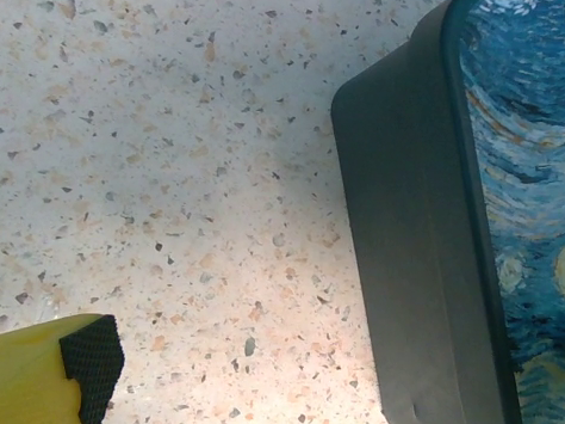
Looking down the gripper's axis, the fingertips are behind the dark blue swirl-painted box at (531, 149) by 17 mm.
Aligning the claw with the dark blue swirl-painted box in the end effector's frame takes 37 mm to the right and 34 mm up.
